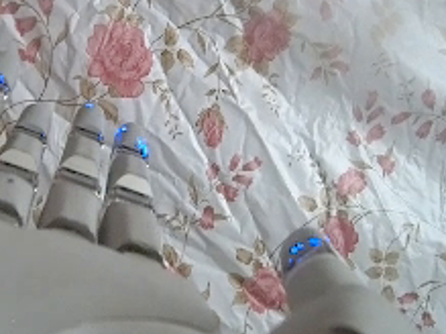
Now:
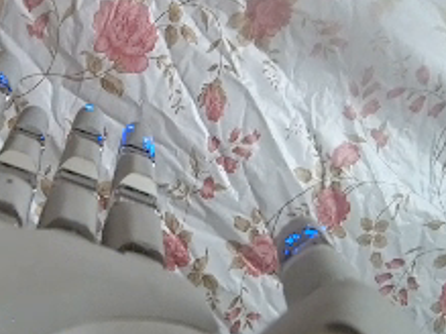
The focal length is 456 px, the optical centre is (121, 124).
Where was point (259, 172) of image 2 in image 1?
[261, 200]
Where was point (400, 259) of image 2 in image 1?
[413, 293]
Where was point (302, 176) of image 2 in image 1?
[306, 204]
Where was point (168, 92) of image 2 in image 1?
[164, 118]
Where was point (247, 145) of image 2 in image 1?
[248, 172]
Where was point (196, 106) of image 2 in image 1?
[194, 132]
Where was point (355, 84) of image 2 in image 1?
[358, 109]
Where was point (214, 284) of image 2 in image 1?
[216, 320]
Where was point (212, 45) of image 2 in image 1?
[210, 70]
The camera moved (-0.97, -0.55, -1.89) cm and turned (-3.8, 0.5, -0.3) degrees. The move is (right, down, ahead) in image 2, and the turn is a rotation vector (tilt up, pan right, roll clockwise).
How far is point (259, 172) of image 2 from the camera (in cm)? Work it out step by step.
In image 1: (261, 200)
Lens distortion: small, but non-square pixels can throw off triangulation
Estimated depth ≈ 55.4 cm
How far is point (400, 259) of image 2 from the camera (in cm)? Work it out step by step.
In image 1: (413, 293)
Lens distortion: small, but non-square pixels can throw off triangulation
Estimated depth ≈ 58.5 cm
